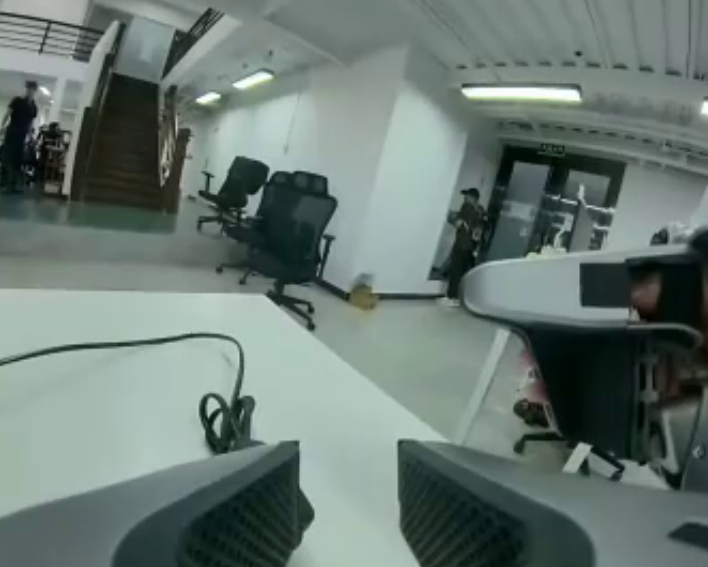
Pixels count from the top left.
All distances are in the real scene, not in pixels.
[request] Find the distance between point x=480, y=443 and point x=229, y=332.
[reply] 1.60 m.
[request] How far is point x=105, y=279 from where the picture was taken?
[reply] 2.25 m.
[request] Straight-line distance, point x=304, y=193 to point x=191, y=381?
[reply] 2.46 m.
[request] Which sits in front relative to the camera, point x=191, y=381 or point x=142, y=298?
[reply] Point x=191, y=381.
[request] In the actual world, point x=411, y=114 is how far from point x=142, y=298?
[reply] 3.48 m.
